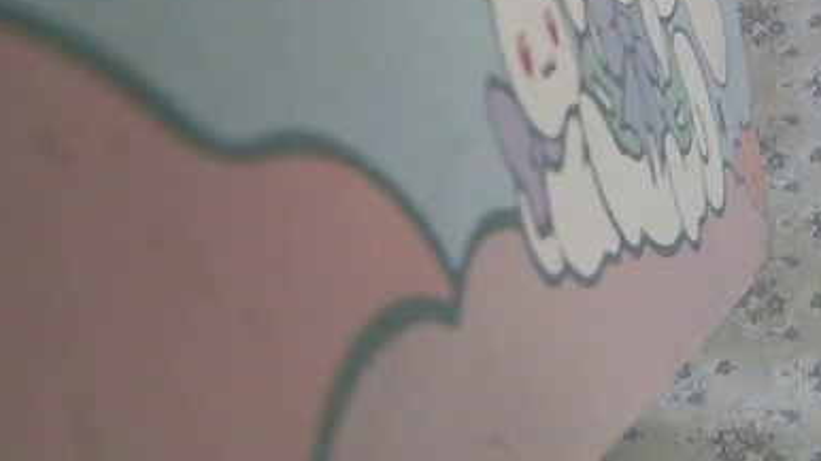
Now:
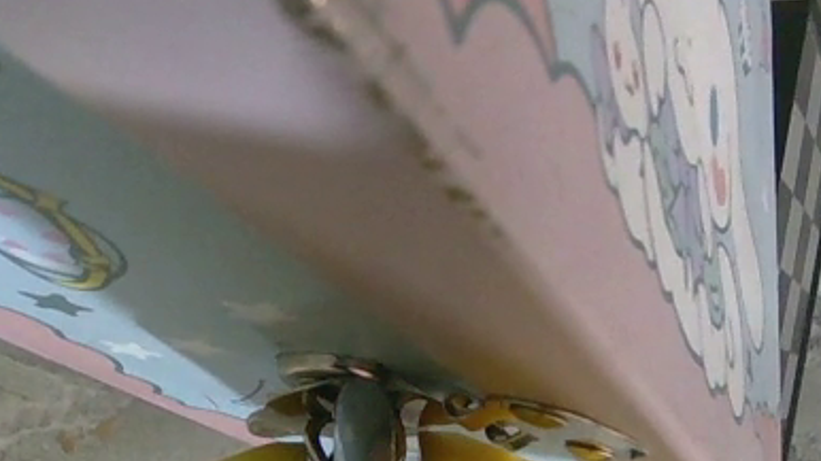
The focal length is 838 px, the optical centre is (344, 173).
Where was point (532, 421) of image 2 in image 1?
moved
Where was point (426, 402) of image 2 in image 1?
out of view
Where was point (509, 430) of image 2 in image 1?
moved
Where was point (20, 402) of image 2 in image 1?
out of view
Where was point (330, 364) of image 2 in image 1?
out of view
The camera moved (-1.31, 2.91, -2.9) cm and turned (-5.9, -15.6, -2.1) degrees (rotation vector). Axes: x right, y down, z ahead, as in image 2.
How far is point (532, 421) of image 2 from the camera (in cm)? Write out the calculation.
Same point in image 1: it moved, so can't triangulate
Estimated depth ≈ 7.9 cm
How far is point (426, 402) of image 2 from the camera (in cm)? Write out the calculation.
Same point in image 1: out of view, so can't triangulate
Estimated depth ≈ 8.1 cm
